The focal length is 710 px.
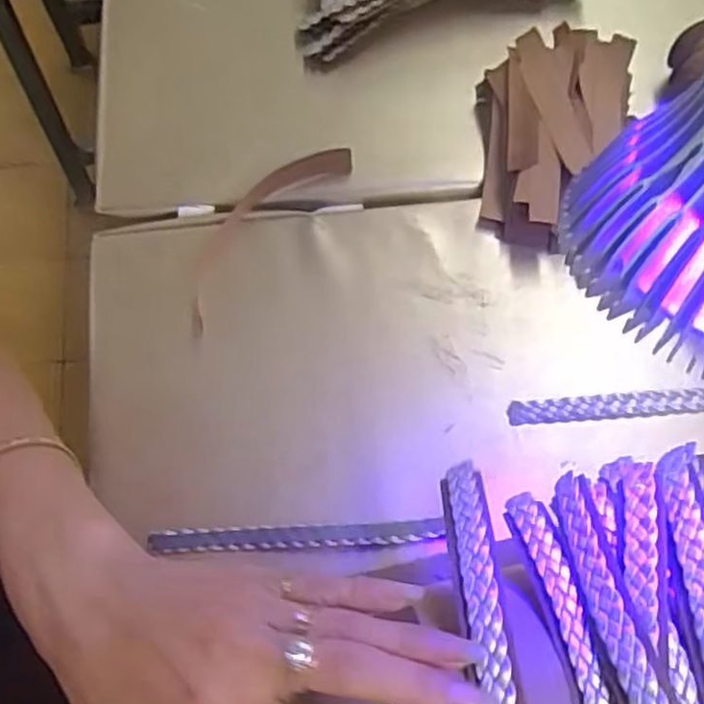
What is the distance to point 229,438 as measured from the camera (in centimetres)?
42.6

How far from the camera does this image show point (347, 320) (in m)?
0.451

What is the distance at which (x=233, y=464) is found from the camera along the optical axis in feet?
1.364

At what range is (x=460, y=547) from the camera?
0.901ft

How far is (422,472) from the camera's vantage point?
40.3 centimetres

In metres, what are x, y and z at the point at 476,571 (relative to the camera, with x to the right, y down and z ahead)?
(0.050, 0.087, 0.265)

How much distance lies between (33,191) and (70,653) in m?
1.232

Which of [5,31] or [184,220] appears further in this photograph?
[5,31]

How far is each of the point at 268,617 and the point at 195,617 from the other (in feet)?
0.083

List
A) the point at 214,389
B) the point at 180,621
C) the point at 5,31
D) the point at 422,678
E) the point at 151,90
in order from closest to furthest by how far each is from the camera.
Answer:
the point at 422,678
the point at 180,621
the point at 214,389
the point at 151,90
the point at 5,31

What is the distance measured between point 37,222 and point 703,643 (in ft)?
4.275

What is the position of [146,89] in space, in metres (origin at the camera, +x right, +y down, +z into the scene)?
(-0.135, -0.170, 0.541)

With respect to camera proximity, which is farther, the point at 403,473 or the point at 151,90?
the point at 151,90

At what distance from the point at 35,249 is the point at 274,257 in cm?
95.4

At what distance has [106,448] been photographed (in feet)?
1.393

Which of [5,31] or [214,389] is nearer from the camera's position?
[214,389]

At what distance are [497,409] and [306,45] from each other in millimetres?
290

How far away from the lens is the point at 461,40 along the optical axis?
52.6 cm

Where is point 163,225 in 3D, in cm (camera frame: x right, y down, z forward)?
(-11.6, -7.4, 48.6)

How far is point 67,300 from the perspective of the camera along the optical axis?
124.4 centimetres

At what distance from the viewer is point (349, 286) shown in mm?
459

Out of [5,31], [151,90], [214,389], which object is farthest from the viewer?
[5,31]

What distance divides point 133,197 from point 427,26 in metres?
0.229
